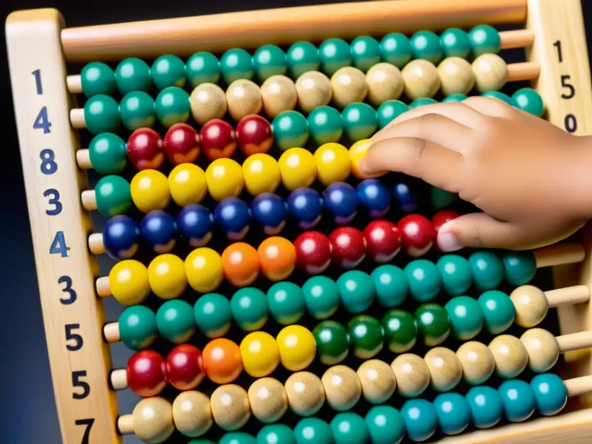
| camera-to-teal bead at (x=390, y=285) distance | 291 mm |
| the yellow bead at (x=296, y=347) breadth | 15 mm |
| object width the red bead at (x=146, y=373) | 15 mm |
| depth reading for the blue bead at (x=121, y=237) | 282 mm |
